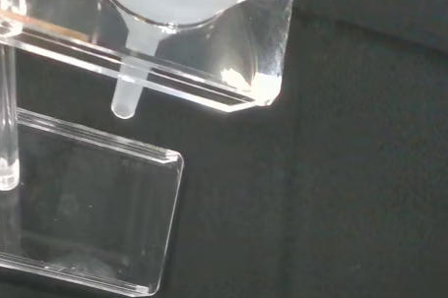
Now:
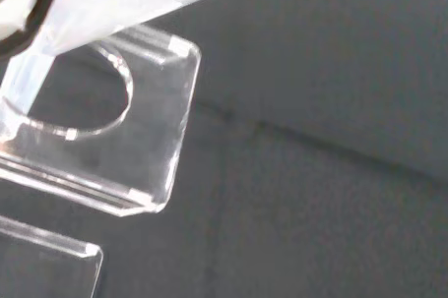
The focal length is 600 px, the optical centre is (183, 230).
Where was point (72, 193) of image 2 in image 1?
[176, 89]
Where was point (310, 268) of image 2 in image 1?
[394, 176]
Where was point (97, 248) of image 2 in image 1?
[178, 154]
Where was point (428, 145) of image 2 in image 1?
out of view
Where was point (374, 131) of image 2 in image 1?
out of view
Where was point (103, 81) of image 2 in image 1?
out of view
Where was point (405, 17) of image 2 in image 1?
out of view
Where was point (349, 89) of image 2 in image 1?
out of view
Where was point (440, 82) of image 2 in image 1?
out of view
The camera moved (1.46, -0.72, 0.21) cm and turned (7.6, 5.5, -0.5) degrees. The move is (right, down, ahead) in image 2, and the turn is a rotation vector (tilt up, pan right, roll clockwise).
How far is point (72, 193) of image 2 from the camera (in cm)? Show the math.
Match in image 1: (176, 89)
Lens distortion: small
With the camera's turn undone = (176, 89) rotated by (-7.6, -5.5, 0.5) degrees = (120, 170)
Shift in x = 120 − 72 = 48 px
Pixels from centre = 120 − 183 = -63 px
Depth = (focal length × move right − pixels from centre × move ahead) / shift = (600 × 1.46 − (-63) × 0.21) / 48 = (876 − (-13.23)) / 48 = 889.23 / 48 = 18.5 cm
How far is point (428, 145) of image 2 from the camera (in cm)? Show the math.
Match in image 1: out of view, so can't triangulate
Depth ≈ 55.2 cm
